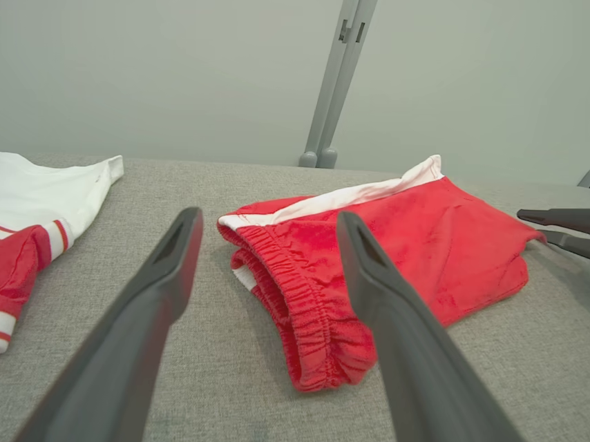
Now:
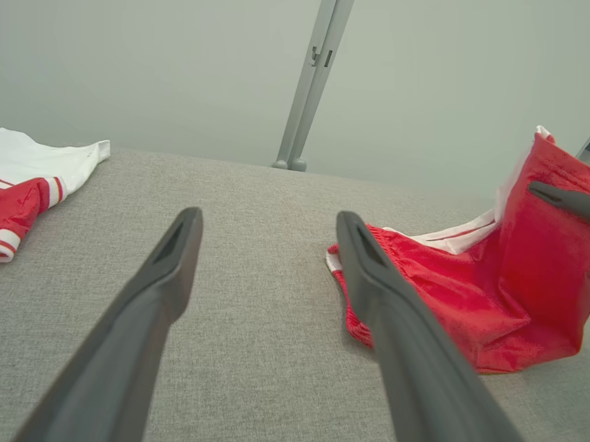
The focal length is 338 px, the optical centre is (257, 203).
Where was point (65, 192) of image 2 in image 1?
[71, 236]
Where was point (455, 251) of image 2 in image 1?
moved
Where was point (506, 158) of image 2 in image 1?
[556, 131]
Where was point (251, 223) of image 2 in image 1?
hidden
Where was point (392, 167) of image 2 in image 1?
[432, 150]
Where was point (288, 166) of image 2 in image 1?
[318, 157]
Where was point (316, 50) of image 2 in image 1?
[346, 23]
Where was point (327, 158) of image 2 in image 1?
[360, 145]
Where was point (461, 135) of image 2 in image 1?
[508, 109]
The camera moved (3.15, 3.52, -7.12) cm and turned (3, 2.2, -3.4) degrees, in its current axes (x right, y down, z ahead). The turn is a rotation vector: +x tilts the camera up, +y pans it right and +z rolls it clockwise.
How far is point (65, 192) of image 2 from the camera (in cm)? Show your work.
Same point in image 1: (71, 236)
Lens distortion: small
Without the rotation = (71, 236) rotated by (-3, -2.2, 3.4) degrees = (50, 243)
Parallax in y = 243 - 192 = 51 px
Pixels from centre = 243 - 203 = 40 px
Depth = (focal length · move down - pixels from centre · move ahead) / parallax = (338 · 3.52 - 40 · (-7.12)) / 51 = (1189.76 - (-284.8)) / 51 = 1474.56 / 51 = 28.9 cm
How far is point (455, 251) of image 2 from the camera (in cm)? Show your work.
Same point in image 1: it moved, so can't triangulate
Estimated depth ≈ 30.8 cm
